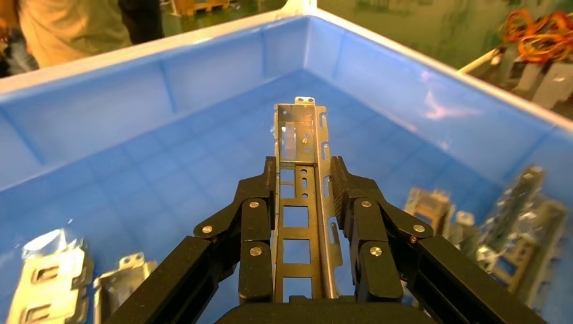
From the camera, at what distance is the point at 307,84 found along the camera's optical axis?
378mm

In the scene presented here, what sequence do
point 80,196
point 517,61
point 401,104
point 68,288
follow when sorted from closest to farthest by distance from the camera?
1. point 68,288
2. point 80,196
3. point 401,104
4. point 517,61

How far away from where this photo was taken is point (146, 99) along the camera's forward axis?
280 millimetres

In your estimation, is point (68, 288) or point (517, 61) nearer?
point (68, 288)

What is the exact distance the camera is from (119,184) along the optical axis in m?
0.253

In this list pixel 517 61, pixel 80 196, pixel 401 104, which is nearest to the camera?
pixel 80 196

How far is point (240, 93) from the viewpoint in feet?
1.159

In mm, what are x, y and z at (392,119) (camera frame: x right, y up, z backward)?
(121, 54, -338)

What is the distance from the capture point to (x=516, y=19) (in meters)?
1.076

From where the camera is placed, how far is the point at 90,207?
236 millimetres

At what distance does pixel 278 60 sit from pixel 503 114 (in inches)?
9.66

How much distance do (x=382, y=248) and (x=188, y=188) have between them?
0.199m

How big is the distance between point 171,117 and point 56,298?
18.9 centimetres

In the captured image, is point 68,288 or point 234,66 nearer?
point 68,288

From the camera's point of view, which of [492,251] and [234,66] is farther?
[234,66]

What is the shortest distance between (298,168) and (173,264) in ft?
0.310

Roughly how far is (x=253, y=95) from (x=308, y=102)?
0.180m

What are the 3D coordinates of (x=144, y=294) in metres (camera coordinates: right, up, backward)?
(-0.038, -0.035, -0.078)

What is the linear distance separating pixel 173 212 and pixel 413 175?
0.722 ft

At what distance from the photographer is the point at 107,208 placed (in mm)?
236

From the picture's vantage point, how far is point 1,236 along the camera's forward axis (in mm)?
215

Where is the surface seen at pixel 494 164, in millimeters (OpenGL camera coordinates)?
(198, 1, -278)

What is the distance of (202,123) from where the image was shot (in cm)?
31.4
